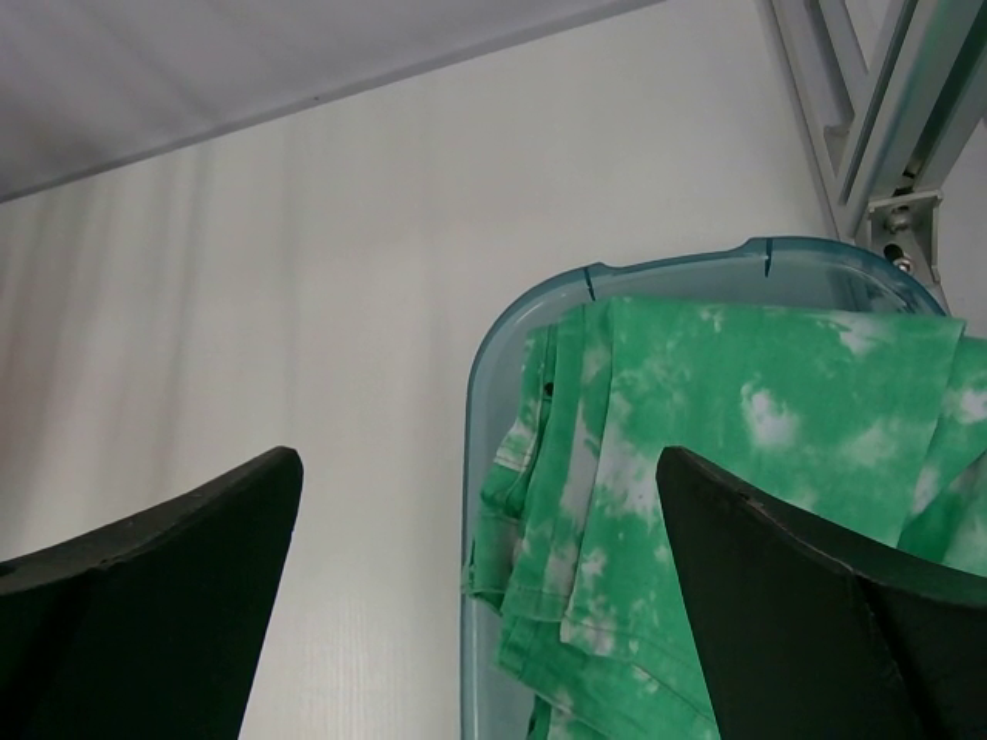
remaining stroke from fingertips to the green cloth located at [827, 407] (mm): 81
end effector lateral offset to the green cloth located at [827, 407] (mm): right: 154
